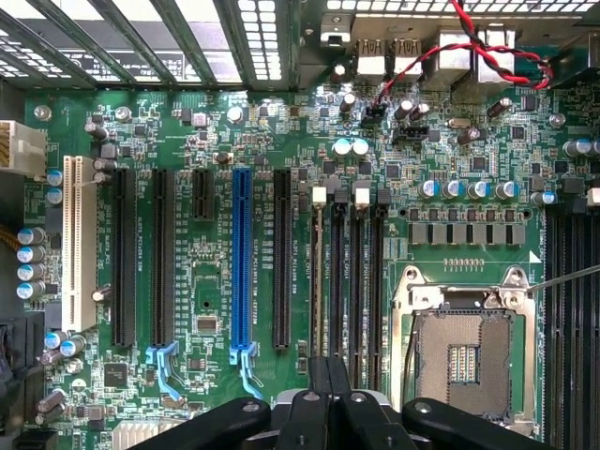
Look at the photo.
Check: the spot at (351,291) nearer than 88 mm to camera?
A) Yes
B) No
B)
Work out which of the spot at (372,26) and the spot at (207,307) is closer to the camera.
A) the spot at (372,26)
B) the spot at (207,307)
A)
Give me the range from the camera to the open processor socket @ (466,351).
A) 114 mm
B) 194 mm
B)
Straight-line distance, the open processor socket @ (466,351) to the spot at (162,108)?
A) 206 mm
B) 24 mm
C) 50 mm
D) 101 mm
A)
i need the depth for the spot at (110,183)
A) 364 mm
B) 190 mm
B)
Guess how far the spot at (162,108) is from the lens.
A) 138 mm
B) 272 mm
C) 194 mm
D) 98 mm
C)
